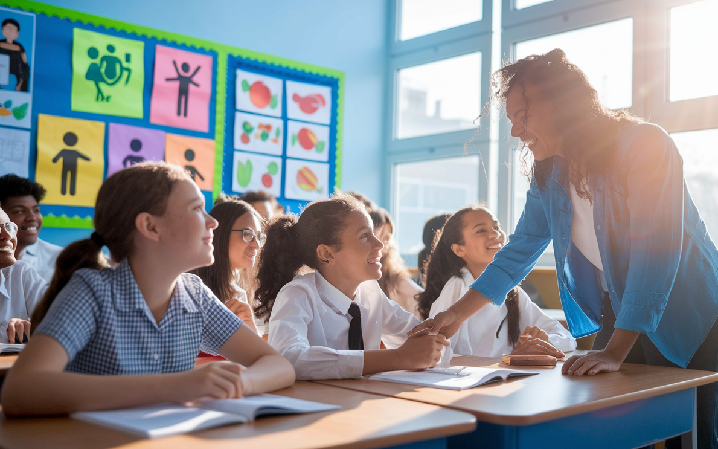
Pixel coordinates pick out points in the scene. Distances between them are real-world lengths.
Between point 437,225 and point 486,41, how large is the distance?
1.73m

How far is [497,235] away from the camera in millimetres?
2570

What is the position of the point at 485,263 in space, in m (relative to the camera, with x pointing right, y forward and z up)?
(0.52, 2.58, -0.16)

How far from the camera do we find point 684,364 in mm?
1525

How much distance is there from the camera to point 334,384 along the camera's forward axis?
134cm

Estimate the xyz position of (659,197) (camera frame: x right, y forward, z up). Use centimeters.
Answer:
(66, 139, 6)

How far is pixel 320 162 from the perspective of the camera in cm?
454

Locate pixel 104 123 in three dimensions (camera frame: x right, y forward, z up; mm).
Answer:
(-1458, 3618, 577)

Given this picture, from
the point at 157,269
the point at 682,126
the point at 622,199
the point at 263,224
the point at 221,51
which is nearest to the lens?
the point at 157,269

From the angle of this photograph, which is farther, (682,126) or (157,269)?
(682,126)

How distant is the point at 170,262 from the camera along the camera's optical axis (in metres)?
1.19

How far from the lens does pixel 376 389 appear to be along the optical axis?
1.26 m

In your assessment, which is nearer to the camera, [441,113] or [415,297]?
[415,297]

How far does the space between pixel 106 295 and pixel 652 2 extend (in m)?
3.55

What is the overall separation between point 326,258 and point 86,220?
2.28 metres

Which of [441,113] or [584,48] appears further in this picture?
[441,113]

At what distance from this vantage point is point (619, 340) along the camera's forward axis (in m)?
1.42

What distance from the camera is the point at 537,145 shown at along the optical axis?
1616 millimetres

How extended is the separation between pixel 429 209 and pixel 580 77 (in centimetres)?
321

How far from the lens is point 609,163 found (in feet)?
4.94

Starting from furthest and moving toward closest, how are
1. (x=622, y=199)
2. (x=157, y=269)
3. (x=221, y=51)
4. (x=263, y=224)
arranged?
(x=221, y=51)
(x=263, y=224)
(x=622, y=199)
(x=157, y=269)

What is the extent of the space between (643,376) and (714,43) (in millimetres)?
2687

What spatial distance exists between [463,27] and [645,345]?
336 centimetres
